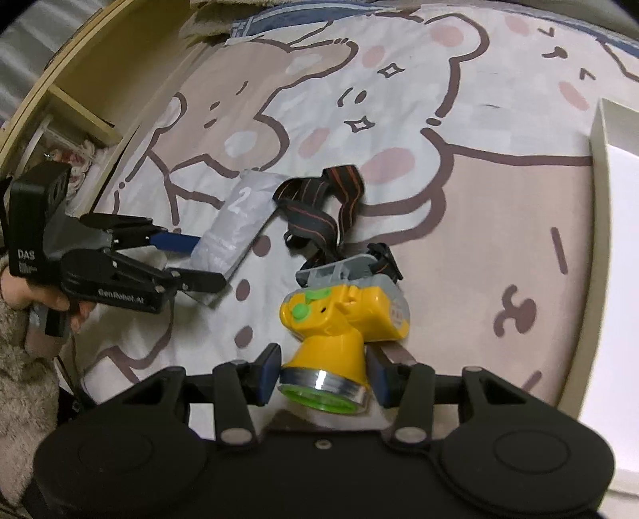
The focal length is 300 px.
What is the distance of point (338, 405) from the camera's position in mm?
126

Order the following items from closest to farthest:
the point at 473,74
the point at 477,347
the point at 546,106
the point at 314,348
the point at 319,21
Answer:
the point at 314,348
the point at 477,347
the point at 546,106
the point at 473,74
the point at 319,21

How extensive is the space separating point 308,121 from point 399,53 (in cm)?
15.5

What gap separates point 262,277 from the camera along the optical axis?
25.3 centimetres

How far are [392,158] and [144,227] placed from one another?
0.249 metres

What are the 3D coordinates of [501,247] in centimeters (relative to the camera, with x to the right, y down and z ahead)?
(12.3, -2.1, 18.3)

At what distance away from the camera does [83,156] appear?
495mm

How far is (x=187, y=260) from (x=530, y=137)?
357mm

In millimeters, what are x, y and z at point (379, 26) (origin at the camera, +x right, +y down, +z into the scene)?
(78, -368, 315)

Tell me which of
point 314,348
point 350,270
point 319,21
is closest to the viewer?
point 314,348

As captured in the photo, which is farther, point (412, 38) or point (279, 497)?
point (412, 38)

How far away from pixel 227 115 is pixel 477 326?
42.2 centimetres

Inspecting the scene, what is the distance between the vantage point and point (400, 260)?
0.691 feet

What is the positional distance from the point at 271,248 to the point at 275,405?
0.133 metres

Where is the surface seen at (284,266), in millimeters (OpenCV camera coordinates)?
(-34, -9, 246)

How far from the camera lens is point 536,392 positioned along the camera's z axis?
14.1 centimetres

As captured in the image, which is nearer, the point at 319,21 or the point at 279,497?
the point at 279,497

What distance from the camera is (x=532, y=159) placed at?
0.624ft

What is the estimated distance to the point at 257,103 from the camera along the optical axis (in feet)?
1.207

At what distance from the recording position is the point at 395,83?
0.932ft

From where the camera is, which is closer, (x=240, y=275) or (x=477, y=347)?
(x=477, y=347)

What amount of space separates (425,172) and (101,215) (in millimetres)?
310

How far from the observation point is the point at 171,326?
0.271 meters
